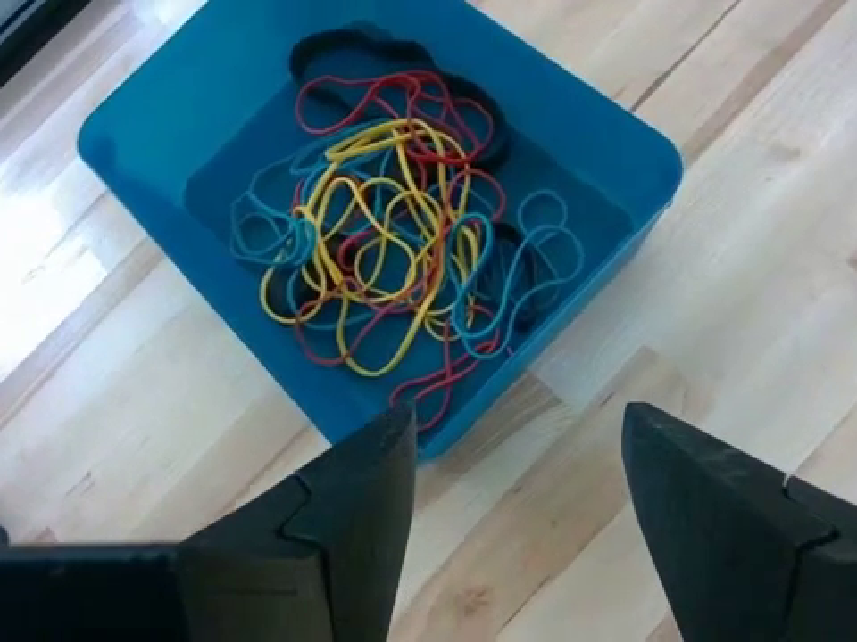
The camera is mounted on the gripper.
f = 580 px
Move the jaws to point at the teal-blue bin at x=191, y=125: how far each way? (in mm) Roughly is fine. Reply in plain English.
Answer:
The gripper is lined up with the teal-blue bin at x=191, y=125 once it moves 175 mm to the left and 51 mm up.
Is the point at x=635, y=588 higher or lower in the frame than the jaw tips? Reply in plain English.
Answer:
In the frame, the point at x=635, y=588 appears lower than the jaw tips.
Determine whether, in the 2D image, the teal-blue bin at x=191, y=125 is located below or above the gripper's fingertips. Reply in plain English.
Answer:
In the 2D image, the teal-blue bin at x=191, y=125 is above the gripper's fingertips.
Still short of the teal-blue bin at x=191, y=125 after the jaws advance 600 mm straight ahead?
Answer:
no
